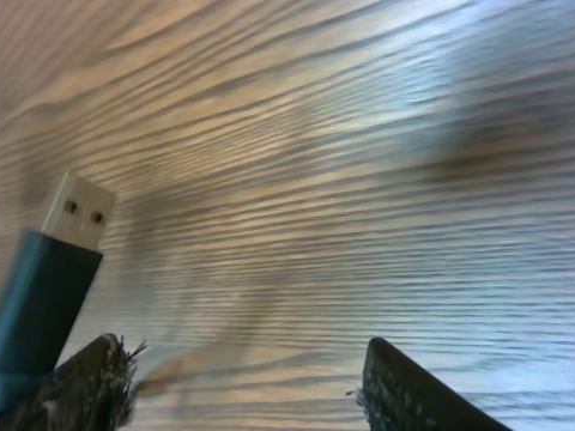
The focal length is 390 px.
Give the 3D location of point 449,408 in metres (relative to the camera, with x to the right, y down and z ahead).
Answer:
(0.026, 0.031, 0.065)

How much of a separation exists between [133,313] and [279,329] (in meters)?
0.101

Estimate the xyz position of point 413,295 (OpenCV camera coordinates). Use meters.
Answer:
(0.047, 0.030, 0.151)

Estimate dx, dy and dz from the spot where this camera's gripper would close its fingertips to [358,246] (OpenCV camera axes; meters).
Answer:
(0.037, -0.023, 0.060)

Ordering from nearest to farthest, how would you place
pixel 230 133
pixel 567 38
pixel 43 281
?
pixel 567 38 < pixel 43 281 < pixel 230 133

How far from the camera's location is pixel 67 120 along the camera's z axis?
0.205 meters

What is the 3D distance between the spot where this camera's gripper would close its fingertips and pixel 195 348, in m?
0.133

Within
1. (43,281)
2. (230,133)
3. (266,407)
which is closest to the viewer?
(43,281)

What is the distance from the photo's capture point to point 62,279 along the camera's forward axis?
13.8 centimetres

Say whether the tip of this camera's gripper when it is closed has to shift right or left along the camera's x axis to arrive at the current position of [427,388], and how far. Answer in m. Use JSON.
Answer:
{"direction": "right", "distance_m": 0.034}

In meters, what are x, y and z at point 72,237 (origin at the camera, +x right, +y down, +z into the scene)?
(-0.082, 0.009, 0.141)

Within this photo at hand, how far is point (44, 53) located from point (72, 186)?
4.19 inches

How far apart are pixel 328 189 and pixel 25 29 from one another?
18.9 centimetres

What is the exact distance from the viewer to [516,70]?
0.118m

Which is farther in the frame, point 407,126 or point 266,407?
point 266,407

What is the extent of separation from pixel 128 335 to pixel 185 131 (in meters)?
0.143

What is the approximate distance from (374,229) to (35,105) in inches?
7.99

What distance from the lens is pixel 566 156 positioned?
0.391 ft

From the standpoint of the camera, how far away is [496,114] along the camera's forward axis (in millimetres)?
123

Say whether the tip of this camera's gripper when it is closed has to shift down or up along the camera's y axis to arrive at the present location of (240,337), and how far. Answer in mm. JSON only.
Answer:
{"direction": "down", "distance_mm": 27}

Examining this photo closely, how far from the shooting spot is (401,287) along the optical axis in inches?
6.00

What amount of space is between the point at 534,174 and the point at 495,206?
0.014 m

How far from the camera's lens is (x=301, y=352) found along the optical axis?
7.19 inches

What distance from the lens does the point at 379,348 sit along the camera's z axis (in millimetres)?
89

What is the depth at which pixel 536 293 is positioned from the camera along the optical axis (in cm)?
13.3

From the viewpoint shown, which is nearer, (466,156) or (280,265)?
(466,156)

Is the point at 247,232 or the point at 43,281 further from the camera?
the point at 247,232
